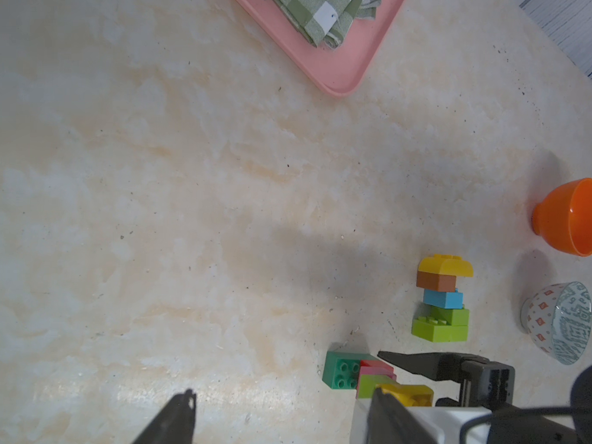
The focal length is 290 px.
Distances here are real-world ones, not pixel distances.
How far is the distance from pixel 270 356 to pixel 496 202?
39.2cm

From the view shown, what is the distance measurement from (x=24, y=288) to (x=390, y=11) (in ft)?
1.43

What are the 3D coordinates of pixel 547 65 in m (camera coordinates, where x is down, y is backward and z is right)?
(-0.234, -0.511, 0.400)

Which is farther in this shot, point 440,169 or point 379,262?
point 440,169

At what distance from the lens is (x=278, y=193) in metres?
0.29

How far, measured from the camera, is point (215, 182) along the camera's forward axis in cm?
26.2

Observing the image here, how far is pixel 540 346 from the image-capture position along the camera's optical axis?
446 mm

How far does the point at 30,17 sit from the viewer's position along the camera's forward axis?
0.20 metres

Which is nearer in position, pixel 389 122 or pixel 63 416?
pixel 63 416

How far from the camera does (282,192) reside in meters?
0.29

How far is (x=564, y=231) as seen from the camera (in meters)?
0.45

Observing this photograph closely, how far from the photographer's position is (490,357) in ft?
1.48

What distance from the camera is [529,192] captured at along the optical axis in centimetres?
49.2

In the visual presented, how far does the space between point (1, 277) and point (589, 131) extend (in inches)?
33.88

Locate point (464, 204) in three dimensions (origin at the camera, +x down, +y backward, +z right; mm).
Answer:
(-21, -420, 230)

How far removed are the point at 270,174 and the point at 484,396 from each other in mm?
240

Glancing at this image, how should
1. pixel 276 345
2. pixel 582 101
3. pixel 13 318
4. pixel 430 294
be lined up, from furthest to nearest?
pixel 582 101
pixel 430 294
pixel 276 345
pixel 13 318
